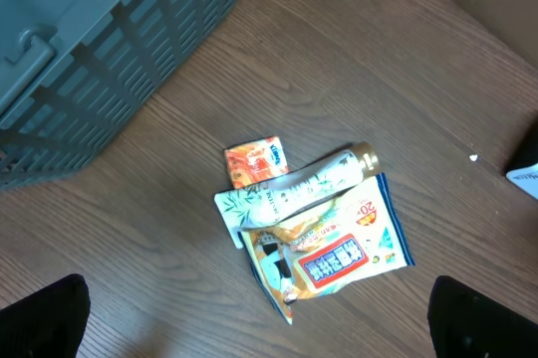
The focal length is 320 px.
In the tool frame, the basket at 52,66 is offset from the fingertips by 12.1 cm to the left, 4.9 cm up and 13.1 cm forward.
The sideways correction needed to align the end effector with the white Pantene tube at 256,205 is 0.2 cm to the right.
To be level with the white Pantene tube, the gripper must still advance 28.4 cm.
Horizontally, the packet at 338,244 is offset from the gripper to the right.
